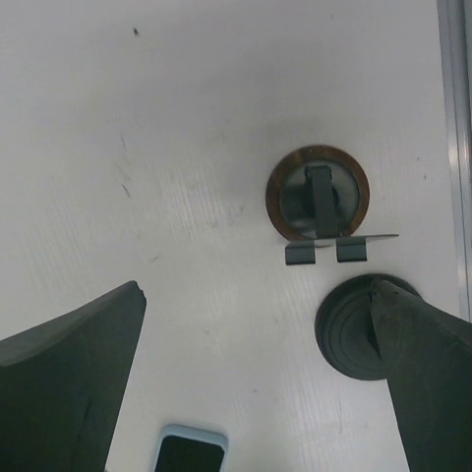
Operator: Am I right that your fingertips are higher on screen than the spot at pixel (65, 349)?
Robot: Yes.
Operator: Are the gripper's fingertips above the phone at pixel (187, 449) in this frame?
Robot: Yes.
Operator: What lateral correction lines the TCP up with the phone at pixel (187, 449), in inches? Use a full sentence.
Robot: Taken left-right from the claw, the phone at pixel (187, 449) is located 3.0 in to the left.
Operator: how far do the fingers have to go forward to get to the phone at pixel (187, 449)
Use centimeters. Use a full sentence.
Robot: The remaining forward travel before the fingers are even with the phone at pixel (187, 449) is 0.6 cm.
